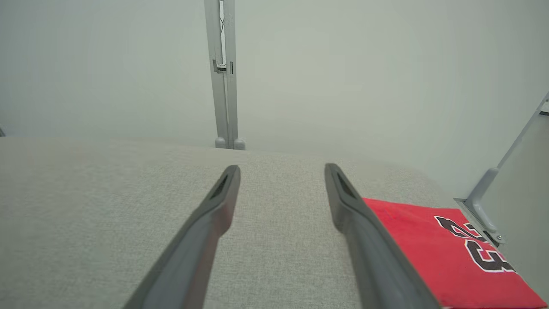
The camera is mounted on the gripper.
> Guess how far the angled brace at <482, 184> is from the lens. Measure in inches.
30 inches
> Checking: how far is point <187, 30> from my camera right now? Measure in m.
0.60 metres
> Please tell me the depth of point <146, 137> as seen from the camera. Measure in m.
0.79 metres
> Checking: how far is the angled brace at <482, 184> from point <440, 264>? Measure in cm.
77 centimetres
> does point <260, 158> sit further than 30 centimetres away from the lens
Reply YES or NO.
YES
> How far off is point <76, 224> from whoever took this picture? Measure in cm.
27 centimetres
